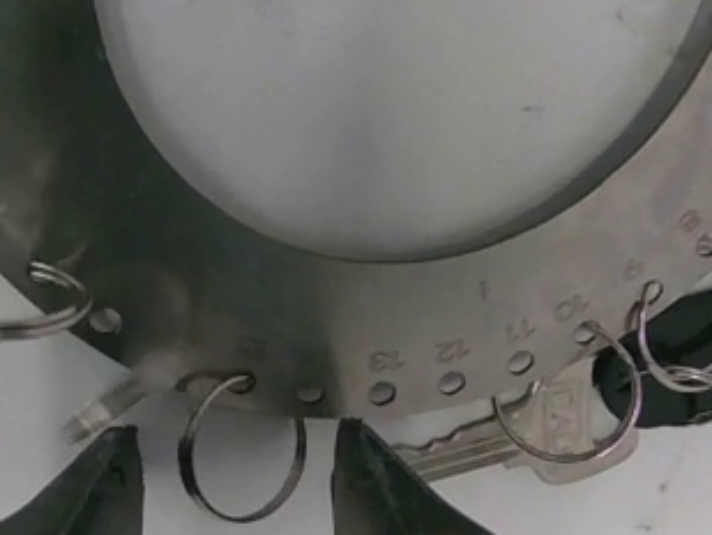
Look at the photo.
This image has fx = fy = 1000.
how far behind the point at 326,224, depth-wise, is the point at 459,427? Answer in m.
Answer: 0.025 meters
